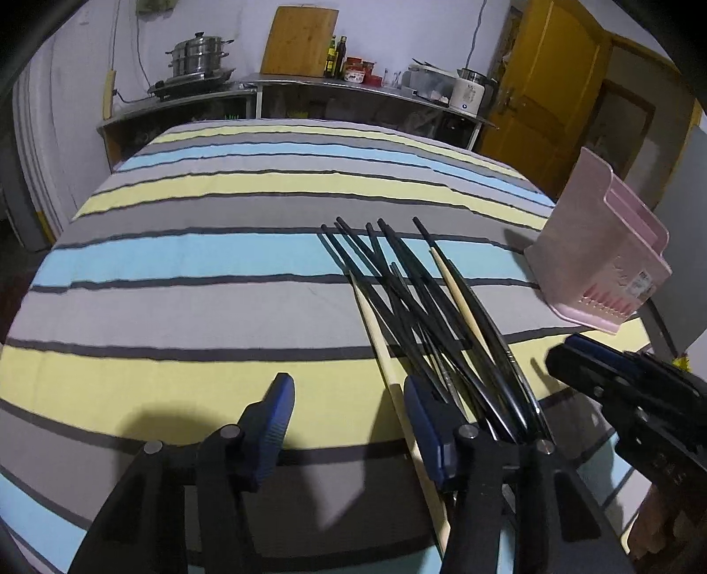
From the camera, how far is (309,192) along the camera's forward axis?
231mm

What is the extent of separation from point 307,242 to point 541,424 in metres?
0.194

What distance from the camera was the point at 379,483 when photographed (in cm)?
10.3

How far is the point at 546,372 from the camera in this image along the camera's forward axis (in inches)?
6.00

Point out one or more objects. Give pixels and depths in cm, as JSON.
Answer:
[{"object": "chopsticks", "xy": [411, 305], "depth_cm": 16.5}]

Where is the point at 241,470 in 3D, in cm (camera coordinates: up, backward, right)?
(-4.5, -6.1, -3.0)

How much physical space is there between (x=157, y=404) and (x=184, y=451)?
0.059 meters

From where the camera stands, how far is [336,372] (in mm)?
133

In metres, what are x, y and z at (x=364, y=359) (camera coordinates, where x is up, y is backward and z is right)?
(-0.027, -0.141, 0.008)

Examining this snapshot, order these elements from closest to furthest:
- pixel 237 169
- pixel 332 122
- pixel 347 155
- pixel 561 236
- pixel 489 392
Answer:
1. pixel 489 392
2. pixel 561 236
3. pixel 237 169
4. pixel 347 155
5. pixel 332 122

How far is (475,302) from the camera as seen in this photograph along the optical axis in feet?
0.573

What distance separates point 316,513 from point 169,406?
8.4 cm

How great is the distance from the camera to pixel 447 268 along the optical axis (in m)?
0.193

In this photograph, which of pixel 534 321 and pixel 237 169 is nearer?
pixel 534 321

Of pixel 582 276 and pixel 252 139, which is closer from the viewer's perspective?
pixel 582 276

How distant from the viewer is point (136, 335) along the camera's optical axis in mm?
120

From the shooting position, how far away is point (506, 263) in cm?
22.0
